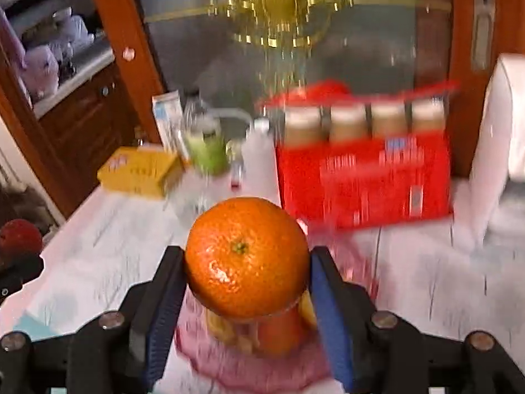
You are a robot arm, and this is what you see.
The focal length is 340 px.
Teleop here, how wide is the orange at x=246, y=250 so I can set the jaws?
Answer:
40 mm
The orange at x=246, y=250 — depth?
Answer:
102 mm
